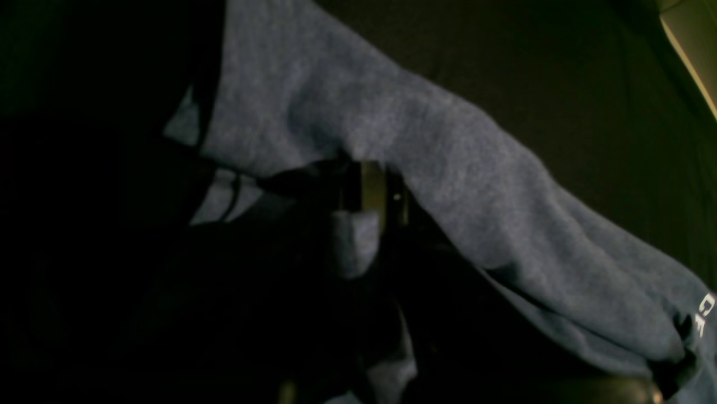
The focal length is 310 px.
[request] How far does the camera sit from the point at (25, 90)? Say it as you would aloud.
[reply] ninety millimetres
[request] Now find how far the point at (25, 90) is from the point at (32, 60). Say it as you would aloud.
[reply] eleven millimetres
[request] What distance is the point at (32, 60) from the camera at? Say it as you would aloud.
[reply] ninety-two millimetres
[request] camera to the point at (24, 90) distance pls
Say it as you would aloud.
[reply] eighty-nine millimetres
